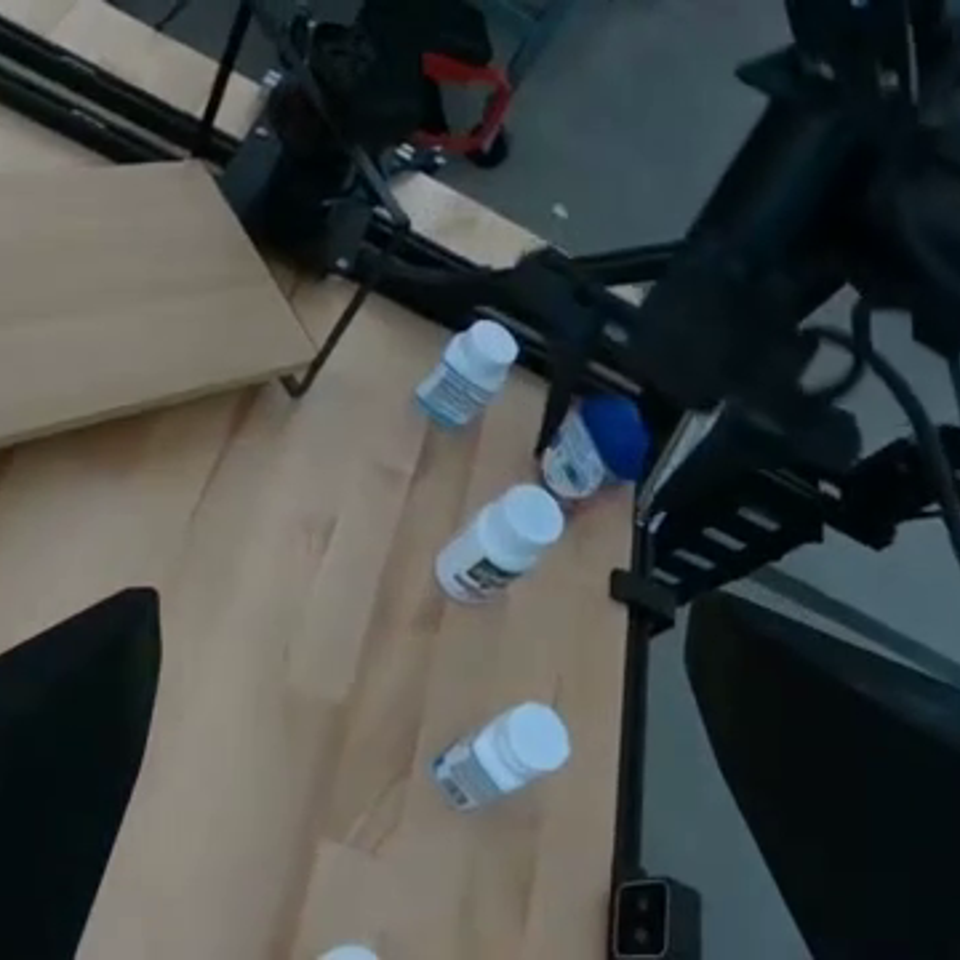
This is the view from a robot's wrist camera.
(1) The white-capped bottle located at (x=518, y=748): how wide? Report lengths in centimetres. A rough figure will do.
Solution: Approximately 4 cm
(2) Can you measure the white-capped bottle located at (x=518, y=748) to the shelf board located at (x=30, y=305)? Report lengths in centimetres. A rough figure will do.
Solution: Approximately 40 cm
